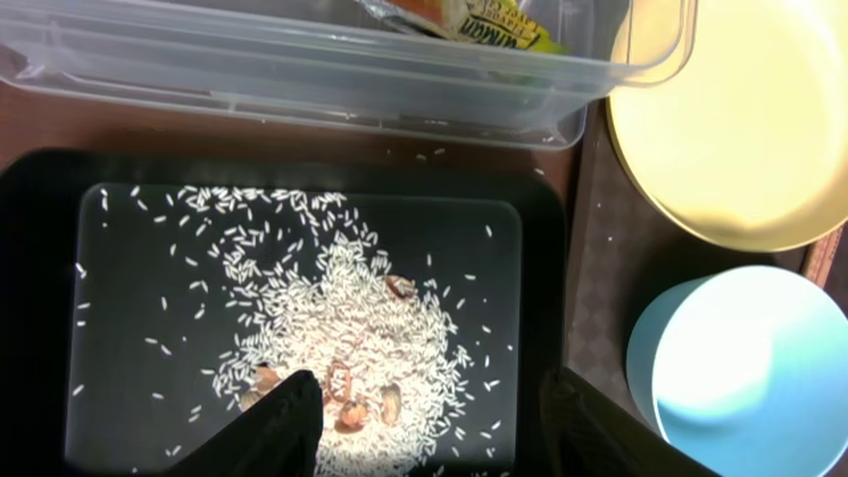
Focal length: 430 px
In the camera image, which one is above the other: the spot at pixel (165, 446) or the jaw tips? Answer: the jaw tips
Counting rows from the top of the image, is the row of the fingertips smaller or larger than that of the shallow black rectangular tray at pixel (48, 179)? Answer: larger
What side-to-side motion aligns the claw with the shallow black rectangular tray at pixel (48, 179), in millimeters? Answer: left by 185 mm
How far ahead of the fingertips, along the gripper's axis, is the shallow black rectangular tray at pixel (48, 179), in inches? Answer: 5.1 in
